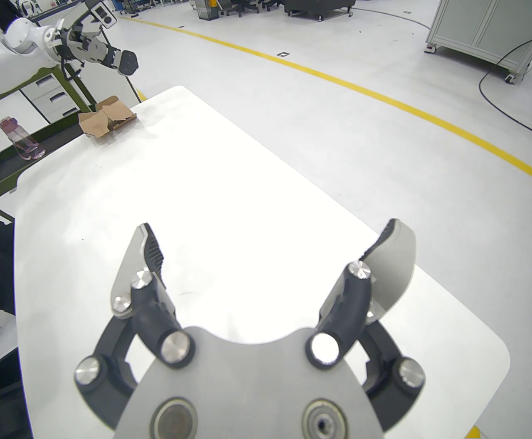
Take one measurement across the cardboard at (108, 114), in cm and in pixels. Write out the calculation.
Physical size ~ 14.1 cm
Opposite edges: (82, 130), (125, 105)
Size in pixels = sqrt((125 - 82)**2 + (130 - 105)**2) = 50 px
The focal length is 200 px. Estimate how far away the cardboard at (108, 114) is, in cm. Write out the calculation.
Distance = focal length * physical size / size in pixels = 200 * 14.1 / 50 = 56.4 cm
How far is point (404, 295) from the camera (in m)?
0.260
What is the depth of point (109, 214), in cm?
40.8
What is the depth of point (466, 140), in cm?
123.2
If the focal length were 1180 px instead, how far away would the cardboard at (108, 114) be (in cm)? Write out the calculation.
Distance = focal length * physical size / size in pixels = 1180 * 14.1 / 50 = 332.8 cm
